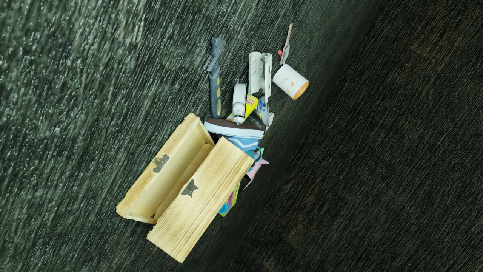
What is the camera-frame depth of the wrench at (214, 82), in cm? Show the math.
Edge pixels: (218, 36), (213, 117)
Actual size across the view ≈ 18.8 cm
Size in the image = √((218 − 213)² + (117 − 36)²) = 81 px
Focal length ≈ 350 px
Distance = focal length × actual size ÷ size in the image = 350 × 18.8 ÷ 81 = 81.2 cm
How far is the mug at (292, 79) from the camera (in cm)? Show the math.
Edge pixels: (277, 70), (303, 92)
Actual size across the view ≈ 12.2 cm
Size in the image = √((303 − 277)² + (92 − 70)²) = 34 px
Distance = focal length × actual size ÷ size in the image = 350 × 12.2 ÷ 34 = 125.6 cm
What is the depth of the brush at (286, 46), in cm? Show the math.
Edge pixels: (292, 23), (281, 64)
Actual size across the view ≈ 13.7 cm
Size in the image = √((292 − 281)² + (64 − 23)²) = 42 px
Distance = focal length × actual size ÷ size in the image = 350 × 13.7 ÷ 42 = 114.2 cm
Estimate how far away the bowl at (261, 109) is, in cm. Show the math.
Edge pixels: (262, 95), (266, 126)
Actual size across the view ≈ 11.0 cm
Size in the image = √((266 − 262)² + (126 − 95)²) = 31 px
Distance = focal length × actual size ÷ size in the image = 350 × 11.0 ÷ 31 = 124.2 cm
